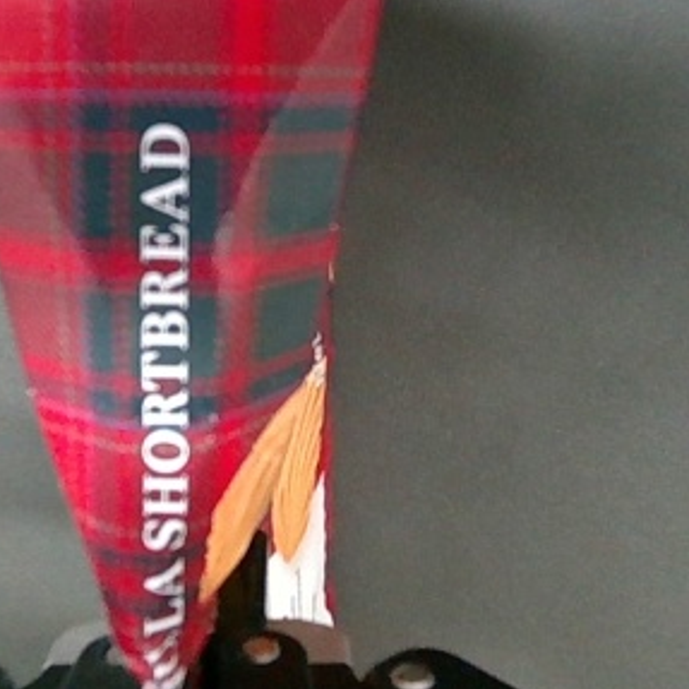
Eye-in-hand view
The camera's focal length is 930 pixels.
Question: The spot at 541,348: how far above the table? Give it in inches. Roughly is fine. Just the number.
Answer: 0

